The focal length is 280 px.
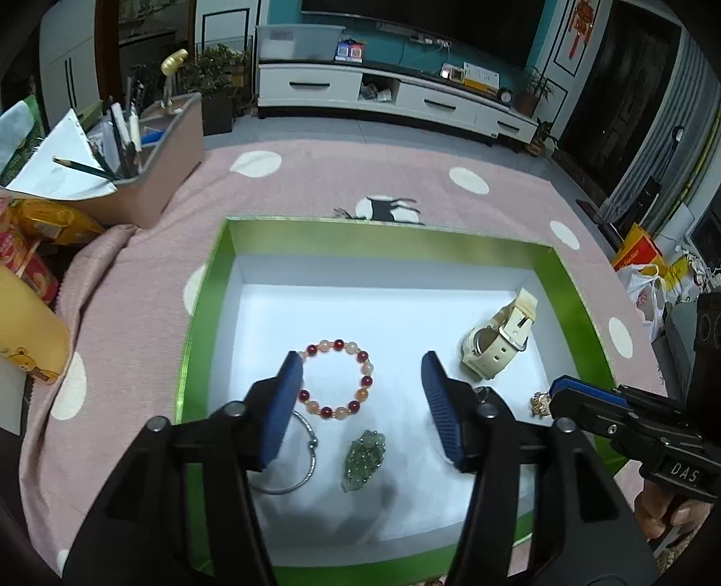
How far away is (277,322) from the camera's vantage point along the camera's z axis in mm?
203

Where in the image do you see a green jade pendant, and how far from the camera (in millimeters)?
[364,459], 144 millimeters

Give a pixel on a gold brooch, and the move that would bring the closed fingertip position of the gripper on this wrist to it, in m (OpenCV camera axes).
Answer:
[540,403], offset (0.151, 0.064, 0.052)

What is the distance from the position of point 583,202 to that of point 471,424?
8.241 feet

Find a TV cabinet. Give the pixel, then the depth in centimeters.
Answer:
[383,95], 144.9 centimeters

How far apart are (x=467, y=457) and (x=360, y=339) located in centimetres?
14.9

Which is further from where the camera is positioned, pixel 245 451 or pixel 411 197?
pixel 411 197

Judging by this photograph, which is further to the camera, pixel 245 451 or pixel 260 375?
pixel 260 375

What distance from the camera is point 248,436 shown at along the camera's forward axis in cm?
6.8

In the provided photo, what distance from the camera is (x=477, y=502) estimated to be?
4.2cm

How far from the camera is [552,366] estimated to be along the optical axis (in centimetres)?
20.3

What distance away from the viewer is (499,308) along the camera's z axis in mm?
248

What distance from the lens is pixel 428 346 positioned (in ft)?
0.696

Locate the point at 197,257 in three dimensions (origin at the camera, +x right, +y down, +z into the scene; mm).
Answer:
(-153, -27, 226)

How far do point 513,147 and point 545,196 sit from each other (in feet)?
6.309

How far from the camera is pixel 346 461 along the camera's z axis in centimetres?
14.7

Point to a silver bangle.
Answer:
[298,456]

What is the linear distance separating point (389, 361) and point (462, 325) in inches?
3.03

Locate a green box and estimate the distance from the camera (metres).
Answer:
(212, 271), 0.141 metres

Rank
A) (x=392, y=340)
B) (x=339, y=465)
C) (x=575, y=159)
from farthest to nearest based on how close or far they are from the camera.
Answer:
(x=575, y=159) → (x=392, y=340) → (x=339, y=465)

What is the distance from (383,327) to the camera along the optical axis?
0.710 ft

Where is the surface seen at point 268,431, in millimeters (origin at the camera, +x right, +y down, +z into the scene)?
(-28, 44, 73)

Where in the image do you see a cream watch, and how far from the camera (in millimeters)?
(498, 337), 166 millimeters
